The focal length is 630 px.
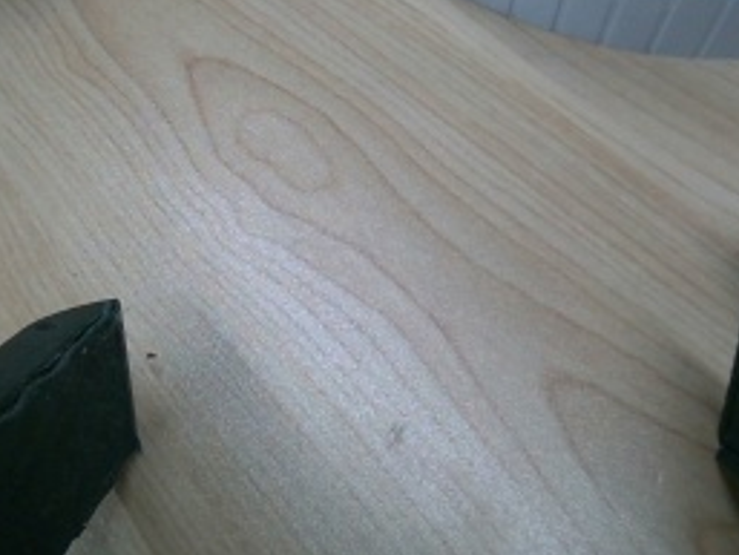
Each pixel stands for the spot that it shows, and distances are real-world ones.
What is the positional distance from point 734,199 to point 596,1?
0.159 feet

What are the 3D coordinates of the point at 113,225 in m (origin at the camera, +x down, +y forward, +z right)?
(-0.009, 0.114, -0.047)

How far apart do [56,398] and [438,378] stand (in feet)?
0.18

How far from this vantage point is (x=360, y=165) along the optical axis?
0.396 ft

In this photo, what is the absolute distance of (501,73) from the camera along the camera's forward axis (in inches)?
5.18

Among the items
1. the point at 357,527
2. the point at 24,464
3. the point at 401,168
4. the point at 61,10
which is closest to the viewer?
the point at 24,464

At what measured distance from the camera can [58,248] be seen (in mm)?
112

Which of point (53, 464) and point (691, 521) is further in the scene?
point (691, 521)

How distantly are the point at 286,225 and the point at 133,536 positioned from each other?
0.184ft

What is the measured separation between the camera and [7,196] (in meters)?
0.12

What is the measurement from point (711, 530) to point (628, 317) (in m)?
0.03

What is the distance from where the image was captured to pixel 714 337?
0.10 m

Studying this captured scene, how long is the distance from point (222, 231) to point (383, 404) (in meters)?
0.04

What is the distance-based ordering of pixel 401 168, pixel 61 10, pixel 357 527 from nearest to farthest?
pixel 357 527 → pixel 401 168 → pixel 61 10

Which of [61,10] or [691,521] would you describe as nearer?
[691,521]

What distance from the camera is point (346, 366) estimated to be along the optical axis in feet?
0.33

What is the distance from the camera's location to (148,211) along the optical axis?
11.6 centimetres

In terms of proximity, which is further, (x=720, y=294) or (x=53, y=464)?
(x=720, y=294)

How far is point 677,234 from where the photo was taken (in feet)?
0.37

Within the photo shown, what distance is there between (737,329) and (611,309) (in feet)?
0.07

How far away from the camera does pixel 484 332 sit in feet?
0.34

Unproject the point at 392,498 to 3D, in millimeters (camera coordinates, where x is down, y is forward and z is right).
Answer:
(33, 92, 3)

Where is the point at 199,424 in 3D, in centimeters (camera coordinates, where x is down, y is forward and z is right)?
(2.3, 9.7, -2.6)
